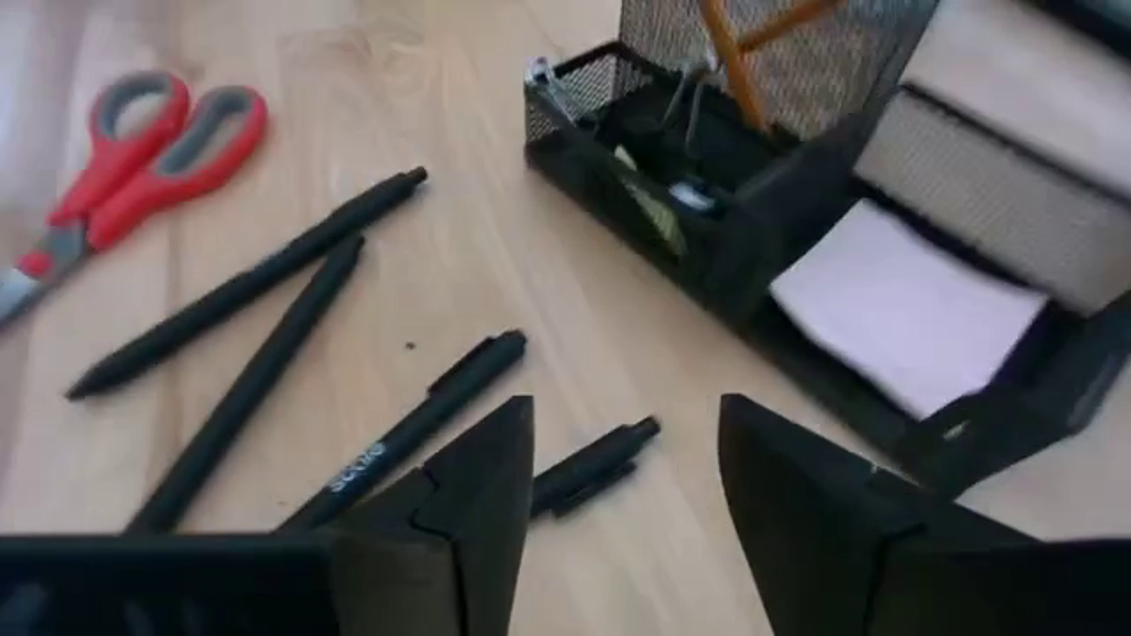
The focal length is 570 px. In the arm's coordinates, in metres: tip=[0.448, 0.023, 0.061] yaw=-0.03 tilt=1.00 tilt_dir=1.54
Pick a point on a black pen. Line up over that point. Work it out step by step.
Black pen: at (159, 343)
Spot straight below the gripper: (606, 528)
Error right in the picture ~ -0.148 m
Error up in the picture ~ 0.057 m
Picture right, in the arm's axes = (cos(yaw), sin(yaw)) = (cos(-0.03), sin(-0.03)) = (1.000, -0.030)
Picture up, in the arm's axes = (-sin(yaw), cos(yaw)) = (0.030, 1.000)
Move = error right * picture right + error up * picture up = -0.148 * (1.000, -0.030) + 0.057 * (0.030, 1.000) = (-0.146, 0.061) m
Goal = tip + move = (0.448, 0.023) + (-0.146, 0.061) = (0.302, 0.084) m
Distance to move = sqrt((-0.146)**2 + 0.061**2) = 0.158 m
Lined up before the move (within 0.02 m)? 0.158 >= 0.02, so no
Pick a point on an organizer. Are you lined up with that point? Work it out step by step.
Organizer: at (870, 140)
Spot straight below the gripper: (606, 528)
Error right in the picture ~ 0.109 m
Error up in the picture ~ 0.142 m
Picture right, in the arm's axes = (cos(yaw), sin(yaw)) = (cos(-0.03), sin(-0.03)) = (1.000, -0.030)
Picture up, in the arm's axes = (-sin(yaw), cos(yaw)) = (0.030, 1.000)
Move = error right * picture right + error up * picture up = 0.109 * (1.000, -0.030) + 0.142 * (0.030, 1.000) = (0.113, 0.139) m
Goal = tip + move = (0.448, 0.023) + (0.113, 0.139) = (0.561, 0.162) m
Distance to move = sqrt(0.113**2 + 0.139**2) = 0.179 m
Lined up (within 0.02 m)? 0.179 >= 0.02, so no
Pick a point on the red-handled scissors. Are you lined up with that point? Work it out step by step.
Red-handled scissors: at (163, 165)
Spot straight below the gripper: (606, 528)
Error right in the picture ~ -0.178 m
Error up in the picture ~ 0.140 m
Picture right, in the arm's axes = (cos(yaw), sin(yaw)) = (cos(-0.03), sin(-0.03)) = (1.000, -0.030)
Picture up, in the arm's axes = (-sin(yaw), cos(yaw)) = (0.030, 1.000)
Move = error right * picture right + error up * picture up = -0.178 * (1.000, -0.030) + 0.140 * (0.030, 1.000) = (-0.174, 0.145) m
Goal = tip + move = (0.448, 0.023) + (-0.174, 0.145) = (0.274, 0.168) m
Distance to move = sqrt((-0.174)**2 + 0.145**2) = 0.226 m
Lined up (within 0.02 m)? 0.226 >= 0.02, so no
